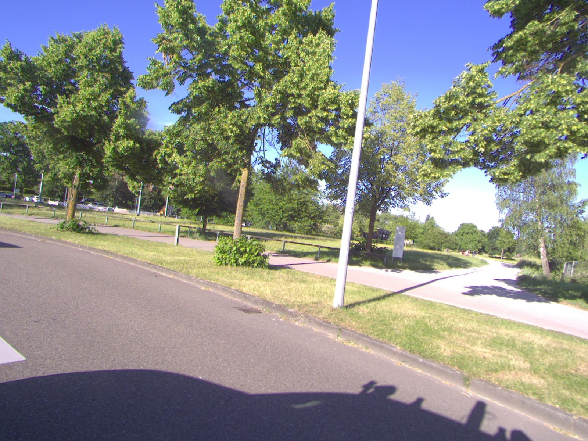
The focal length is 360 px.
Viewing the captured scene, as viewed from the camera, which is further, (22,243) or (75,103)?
(75,103)

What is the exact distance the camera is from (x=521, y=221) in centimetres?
2955

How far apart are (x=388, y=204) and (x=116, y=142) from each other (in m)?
13.0

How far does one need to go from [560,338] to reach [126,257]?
1104 cm

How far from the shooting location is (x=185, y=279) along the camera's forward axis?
28.9 feet

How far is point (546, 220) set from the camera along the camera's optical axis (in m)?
30.8

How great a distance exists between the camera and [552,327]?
7792 mm

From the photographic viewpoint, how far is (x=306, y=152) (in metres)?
10.4

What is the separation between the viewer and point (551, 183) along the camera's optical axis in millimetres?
28776

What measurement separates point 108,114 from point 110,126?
2.72 ft

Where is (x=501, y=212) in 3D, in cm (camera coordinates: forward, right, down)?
(2968, 1730, -63)

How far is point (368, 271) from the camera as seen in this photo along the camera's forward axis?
15032 mm

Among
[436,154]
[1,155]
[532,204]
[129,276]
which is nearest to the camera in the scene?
[436,154]

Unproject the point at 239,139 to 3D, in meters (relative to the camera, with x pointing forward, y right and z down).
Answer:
(9.89, -1.47, -2.09)

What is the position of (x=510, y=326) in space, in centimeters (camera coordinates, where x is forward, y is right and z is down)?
(752, 460, 217)

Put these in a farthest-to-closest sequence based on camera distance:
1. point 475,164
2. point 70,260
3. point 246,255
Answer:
point 246,255
point 70,260
point 475,164

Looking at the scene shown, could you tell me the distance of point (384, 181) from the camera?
15.2 meters

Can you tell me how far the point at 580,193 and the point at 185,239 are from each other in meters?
31.6

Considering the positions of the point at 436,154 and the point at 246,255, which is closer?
the point at 436,154

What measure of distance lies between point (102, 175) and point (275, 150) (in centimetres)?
2165

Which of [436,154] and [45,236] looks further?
[45,236]

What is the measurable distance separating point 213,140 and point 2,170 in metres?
89.8

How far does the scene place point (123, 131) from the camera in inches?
622
